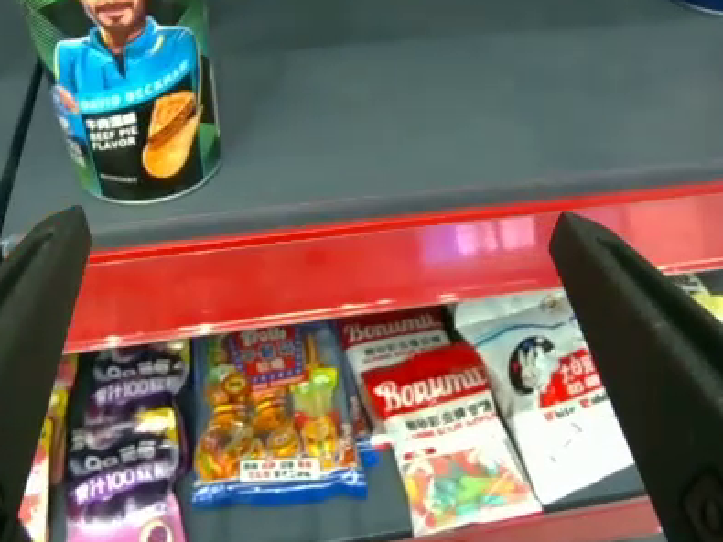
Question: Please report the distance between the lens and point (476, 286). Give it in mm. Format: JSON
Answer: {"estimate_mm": 264}

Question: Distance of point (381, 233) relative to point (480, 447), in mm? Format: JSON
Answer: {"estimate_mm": 423}

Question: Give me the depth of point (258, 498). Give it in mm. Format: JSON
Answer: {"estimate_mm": 553}

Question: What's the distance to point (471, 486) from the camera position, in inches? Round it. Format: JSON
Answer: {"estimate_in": 23}

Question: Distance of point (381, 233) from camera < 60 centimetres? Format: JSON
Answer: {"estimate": true}

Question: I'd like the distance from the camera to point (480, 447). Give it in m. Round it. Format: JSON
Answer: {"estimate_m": 0.61}

